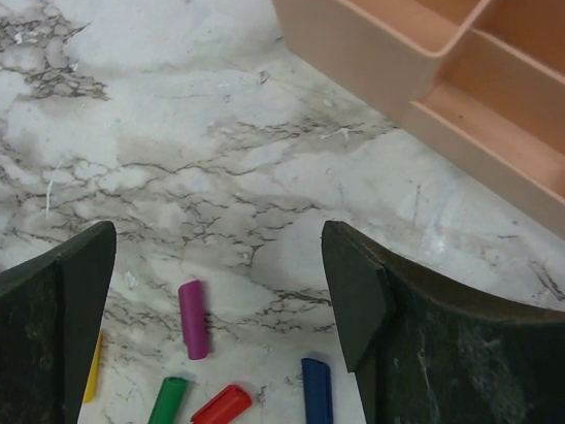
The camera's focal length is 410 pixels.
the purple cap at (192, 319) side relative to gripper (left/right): left
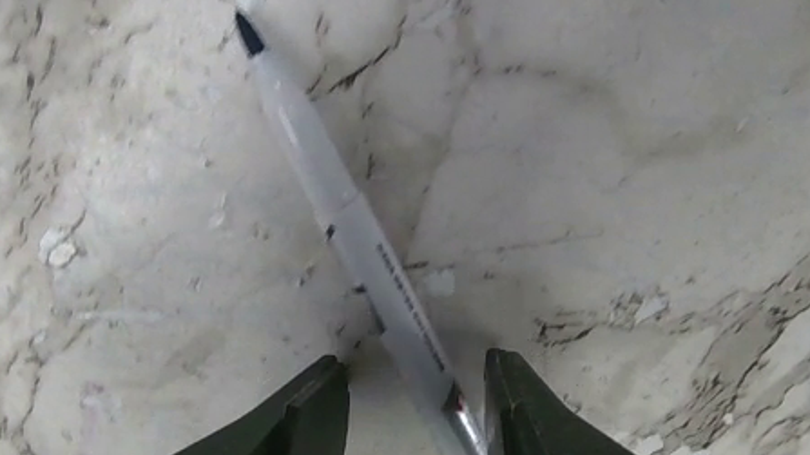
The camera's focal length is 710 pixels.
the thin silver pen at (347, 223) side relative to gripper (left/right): left
